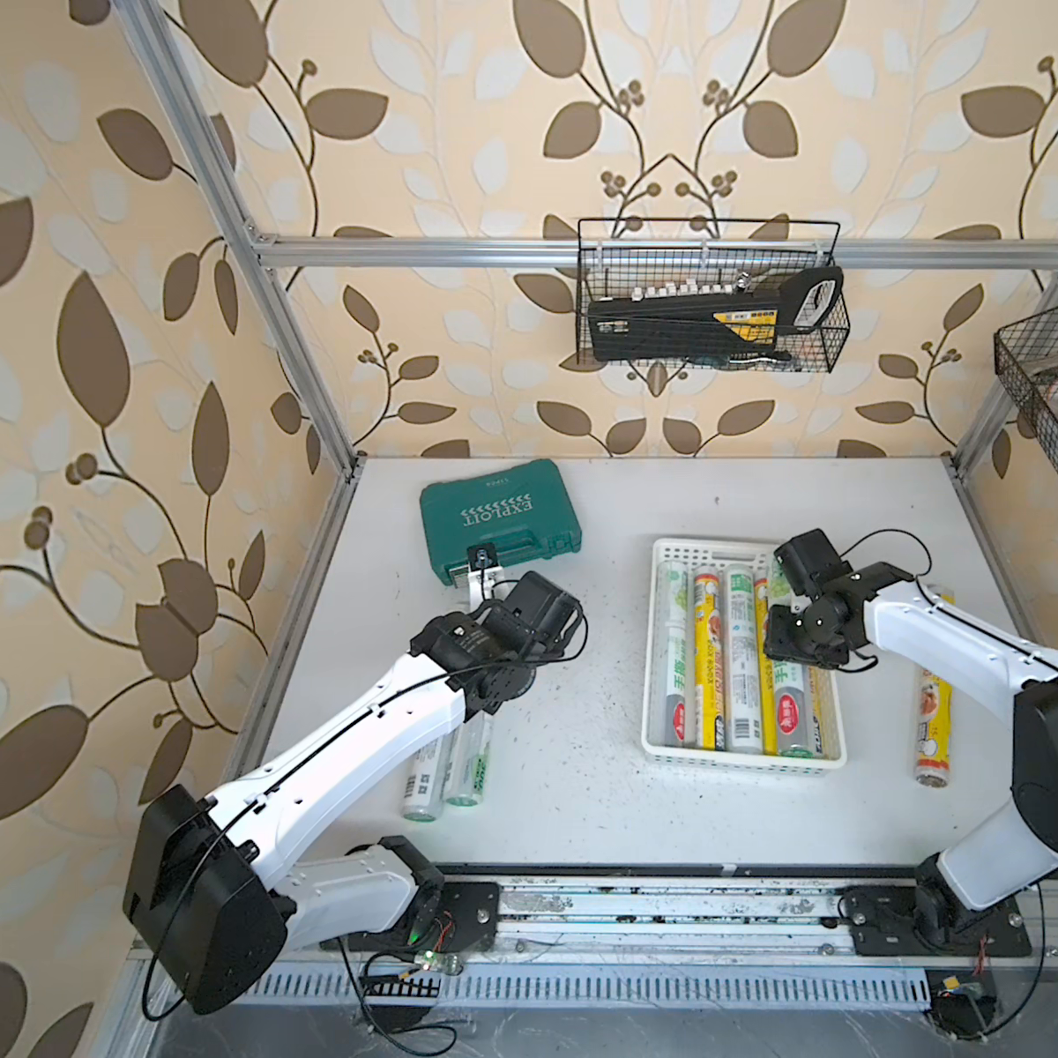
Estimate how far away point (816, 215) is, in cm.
90.9
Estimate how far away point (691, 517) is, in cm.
120.6
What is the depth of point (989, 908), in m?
0.62
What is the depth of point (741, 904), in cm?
76.8
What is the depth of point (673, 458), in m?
1.26
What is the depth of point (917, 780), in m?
0.86
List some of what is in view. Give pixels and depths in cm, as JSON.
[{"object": "clear plastic wrap roll", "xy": [422, 800], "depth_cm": 80.8}, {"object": "yellow plastic wrap roll", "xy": [710, 598], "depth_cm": 99.3}, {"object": "clear wrap roll thin", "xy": [467, 746], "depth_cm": 84.5}, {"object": "green plastic tool case", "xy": [524, 511], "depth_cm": 108.3}]
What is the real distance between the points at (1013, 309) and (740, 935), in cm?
97.6
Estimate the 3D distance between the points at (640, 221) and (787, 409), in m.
0.44
